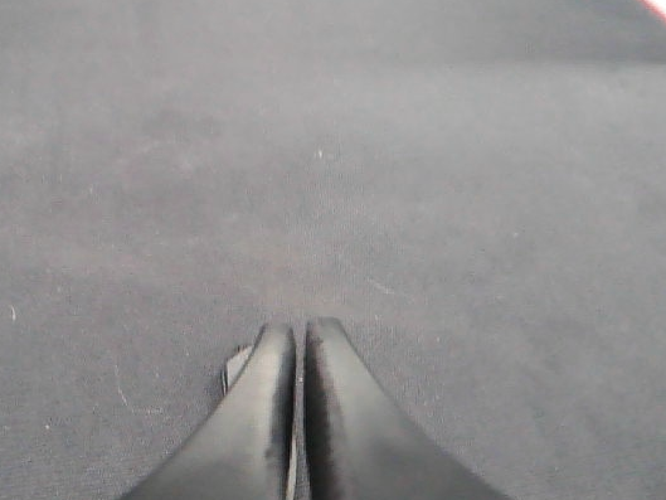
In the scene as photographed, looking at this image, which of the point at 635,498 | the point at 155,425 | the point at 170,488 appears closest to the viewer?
the point at 170,488

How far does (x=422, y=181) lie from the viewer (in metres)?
0.55

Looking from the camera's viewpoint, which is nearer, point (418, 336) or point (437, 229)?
point (418, 336)

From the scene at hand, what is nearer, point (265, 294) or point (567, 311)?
point (265, 294)

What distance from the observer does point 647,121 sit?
0.71 metres

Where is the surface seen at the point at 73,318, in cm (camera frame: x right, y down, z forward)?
(-16.2, 4.2, 38.4)

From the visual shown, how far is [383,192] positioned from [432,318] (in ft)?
0.42

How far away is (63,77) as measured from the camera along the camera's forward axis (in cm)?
54.2

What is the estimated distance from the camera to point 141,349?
381 mm

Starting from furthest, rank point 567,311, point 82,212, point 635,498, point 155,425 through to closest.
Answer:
point 567,311
point 82,212
point 635,498
point 155,425

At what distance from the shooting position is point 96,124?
507mm

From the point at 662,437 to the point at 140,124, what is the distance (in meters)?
0.45

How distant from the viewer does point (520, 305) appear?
0.48 m

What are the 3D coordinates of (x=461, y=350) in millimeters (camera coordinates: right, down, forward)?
(87, 68, 436)

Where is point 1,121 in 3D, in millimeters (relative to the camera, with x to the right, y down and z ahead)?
(-268, -104, 486)

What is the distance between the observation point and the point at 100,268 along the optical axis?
41.2 centimetres

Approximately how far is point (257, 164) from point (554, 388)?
0.919 ft

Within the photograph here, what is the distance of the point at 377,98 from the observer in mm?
625

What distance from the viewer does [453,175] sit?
56.4 cm

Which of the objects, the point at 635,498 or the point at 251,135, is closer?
the point at 635,498

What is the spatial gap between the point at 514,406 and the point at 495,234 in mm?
155

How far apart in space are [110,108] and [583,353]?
424mm

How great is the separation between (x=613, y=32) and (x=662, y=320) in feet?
1.71
